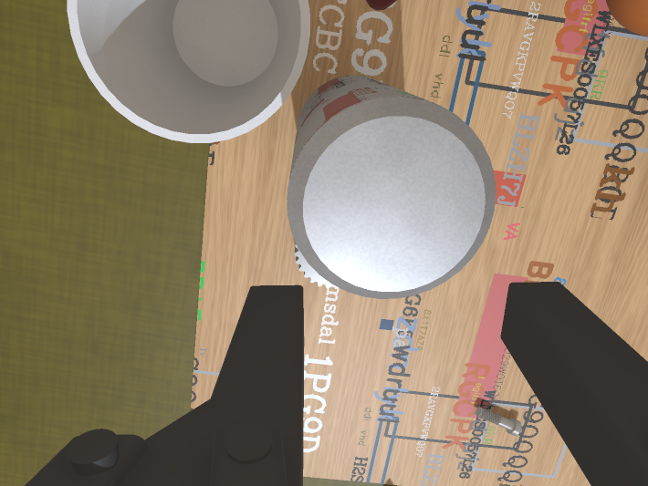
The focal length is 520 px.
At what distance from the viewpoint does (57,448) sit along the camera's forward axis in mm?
315

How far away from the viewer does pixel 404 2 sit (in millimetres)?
234

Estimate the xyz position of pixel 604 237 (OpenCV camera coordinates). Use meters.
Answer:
(0.149, -0.003, 0.276)

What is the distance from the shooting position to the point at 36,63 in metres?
0.240

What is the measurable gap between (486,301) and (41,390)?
26.0cm

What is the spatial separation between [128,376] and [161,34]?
0.618 ft

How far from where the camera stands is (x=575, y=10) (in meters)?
0.238

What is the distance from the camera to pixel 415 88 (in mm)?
247

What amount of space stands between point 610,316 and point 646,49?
14.2 cm

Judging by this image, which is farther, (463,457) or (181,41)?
(463,457)

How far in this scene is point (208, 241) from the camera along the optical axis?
271mm

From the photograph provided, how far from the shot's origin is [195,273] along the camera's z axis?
278 millimetres

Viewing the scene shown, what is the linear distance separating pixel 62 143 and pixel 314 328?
160 mm

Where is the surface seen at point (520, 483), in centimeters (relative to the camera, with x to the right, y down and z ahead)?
(12.6, 15.5, 33.3)

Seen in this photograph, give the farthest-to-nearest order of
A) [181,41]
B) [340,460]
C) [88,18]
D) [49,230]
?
[340,460] > [49,230] > [181,41] > [88,18]

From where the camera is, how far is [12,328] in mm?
287

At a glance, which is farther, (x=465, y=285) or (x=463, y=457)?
(x=463, y=457)

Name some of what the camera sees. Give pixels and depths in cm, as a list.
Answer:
- can (386, 189): 12.6 cm
- bolt (500, 420): 30.7 cm
- cup (193, 59): 23.6 cm
